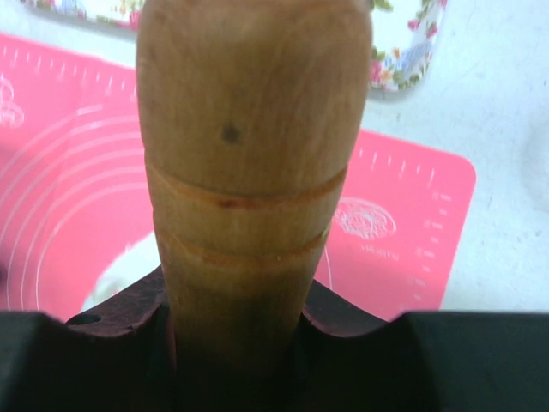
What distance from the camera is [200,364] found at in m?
0.087

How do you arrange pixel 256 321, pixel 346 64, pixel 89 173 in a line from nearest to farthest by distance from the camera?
1. pixel 346 64
2. pixel 256 321
3. pixel 89 173

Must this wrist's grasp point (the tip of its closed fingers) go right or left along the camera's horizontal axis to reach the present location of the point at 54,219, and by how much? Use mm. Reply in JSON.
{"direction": "left", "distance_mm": 139}

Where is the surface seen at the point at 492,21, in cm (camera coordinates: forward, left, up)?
(26.0, -14.4, 12.3)

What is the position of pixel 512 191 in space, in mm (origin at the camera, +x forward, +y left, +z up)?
(256, -153, 9)

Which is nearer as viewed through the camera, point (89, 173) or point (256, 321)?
point (256, 321)

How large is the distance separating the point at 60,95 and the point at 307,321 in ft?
0.857

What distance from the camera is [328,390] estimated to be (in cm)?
6.0

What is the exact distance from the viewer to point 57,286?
0.249 meters

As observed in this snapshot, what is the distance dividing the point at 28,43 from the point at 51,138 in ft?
0.243

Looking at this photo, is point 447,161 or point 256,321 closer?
point 256,321

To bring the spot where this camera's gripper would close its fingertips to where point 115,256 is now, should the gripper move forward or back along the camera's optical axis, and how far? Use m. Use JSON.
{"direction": "forward", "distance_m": 0.102}

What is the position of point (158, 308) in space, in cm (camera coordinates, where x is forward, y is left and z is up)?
(7.9, 2.5, -2.2)

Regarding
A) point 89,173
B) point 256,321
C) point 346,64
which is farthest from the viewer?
point 89,173

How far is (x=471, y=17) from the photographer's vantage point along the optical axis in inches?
10.23

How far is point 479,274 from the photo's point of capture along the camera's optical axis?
0.831 ft

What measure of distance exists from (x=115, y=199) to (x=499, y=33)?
282 millimetres

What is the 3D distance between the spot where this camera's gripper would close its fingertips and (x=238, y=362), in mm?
66

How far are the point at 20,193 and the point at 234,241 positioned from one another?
0.846 ft

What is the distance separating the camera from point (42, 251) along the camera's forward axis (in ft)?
0.819

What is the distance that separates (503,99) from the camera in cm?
25.8

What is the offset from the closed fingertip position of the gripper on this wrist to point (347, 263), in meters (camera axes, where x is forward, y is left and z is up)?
(0.104, -0.066, -0.020)

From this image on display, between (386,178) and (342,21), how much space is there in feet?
0.702

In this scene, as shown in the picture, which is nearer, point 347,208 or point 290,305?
point 290,305

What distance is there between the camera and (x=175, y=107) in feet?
0.175

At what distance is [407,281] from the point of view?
252 mm

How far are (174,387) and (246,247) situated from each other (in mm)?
47
